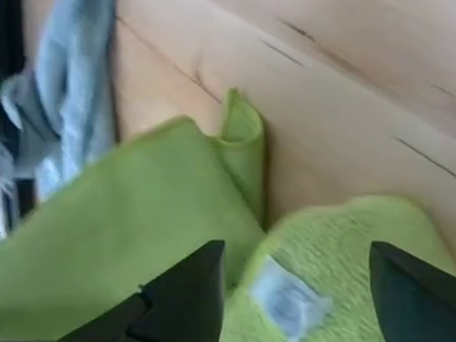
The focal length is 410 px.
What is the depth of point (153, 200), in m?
0.189
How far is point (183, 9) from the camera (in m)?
0.230
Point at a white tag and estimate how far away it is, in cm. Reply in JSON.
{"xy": [295, 308], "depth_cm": 14.6}
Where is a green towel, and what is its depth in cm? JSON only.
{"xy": [169, 195], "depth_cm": 19.0}
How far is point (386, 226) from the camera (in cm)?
14.6
